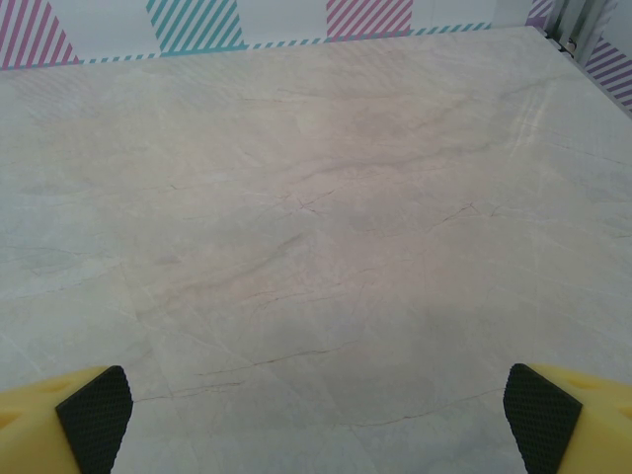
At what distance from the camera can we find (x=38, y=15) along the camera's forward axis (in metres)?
0.364

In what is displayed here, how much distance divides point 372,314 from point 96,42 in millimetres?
391

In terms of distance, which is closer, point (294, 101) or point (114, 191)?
point (114, 191)

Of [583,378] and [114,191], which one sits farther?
[114,191]

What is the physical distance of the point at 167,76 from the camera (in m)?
0.352

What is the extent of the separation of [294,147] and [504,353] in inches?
7.16

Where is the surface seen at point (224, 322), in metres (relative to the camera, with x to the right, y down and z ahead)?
(-0.042, 0.041, 0.188)

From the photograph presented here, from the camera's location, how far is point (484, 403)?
0.158 meters

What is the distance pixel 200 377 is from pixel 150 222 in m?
0.106

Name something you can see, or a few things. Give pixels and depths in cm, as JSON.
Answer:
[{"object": "striped wall", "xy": [198, 24], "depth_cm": 38.1}]

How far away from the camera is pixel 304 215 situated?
23.1 cm

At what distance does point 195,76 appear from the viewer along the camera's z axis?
0.350 m

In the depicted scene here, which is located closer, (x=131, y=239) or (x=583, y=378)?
(x=583, y=378)

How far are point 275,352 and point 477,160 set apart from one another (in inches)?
7.10

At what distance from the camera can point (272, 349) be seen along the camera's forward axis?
0.178m

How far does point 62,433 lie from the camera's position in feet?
0.230

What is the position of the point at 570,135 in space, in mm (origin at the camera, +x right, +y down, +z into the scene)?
(179, -71, 266)

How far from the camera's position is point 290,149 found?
27.2 centimetres
